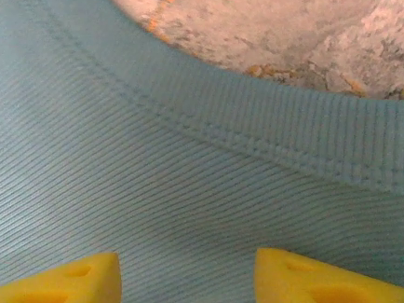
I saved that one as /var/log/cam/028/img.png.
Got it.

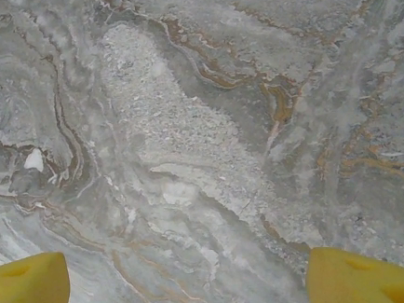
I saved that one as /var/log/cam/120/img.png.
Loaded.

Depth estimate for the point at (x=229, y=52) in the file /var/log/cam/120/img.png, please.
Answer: Roughly 244 mm.
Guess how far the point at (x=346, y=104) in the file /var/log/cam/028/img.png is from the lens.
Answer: Its depth is about 84 mm.
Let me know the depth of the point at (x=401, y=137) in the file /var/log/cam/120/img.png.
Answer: Approximately 196 mm.
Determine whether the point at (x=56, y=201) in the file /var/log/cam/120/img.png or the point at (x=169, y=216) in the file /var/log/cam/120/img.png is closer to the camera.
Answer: The point at (x=169, y=216) in the file /var/log/cam/120/img.png is nearer the lens.
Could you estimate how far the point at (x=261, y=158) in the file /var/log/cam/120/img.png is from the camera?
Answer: 222 mm or so.
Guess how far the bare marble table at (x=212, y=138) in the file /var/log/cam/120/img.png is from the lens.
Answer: Somewhere near 236 mm.
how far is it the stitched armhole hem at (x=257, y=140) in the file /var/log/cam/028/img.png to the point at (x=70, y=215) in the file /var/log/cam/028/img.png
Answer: Close to 59 mm.
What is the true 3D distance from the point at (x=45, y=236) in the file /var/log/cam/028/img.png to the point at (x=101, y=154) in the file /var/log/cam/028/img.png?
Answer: Around 34 mm, point to point.
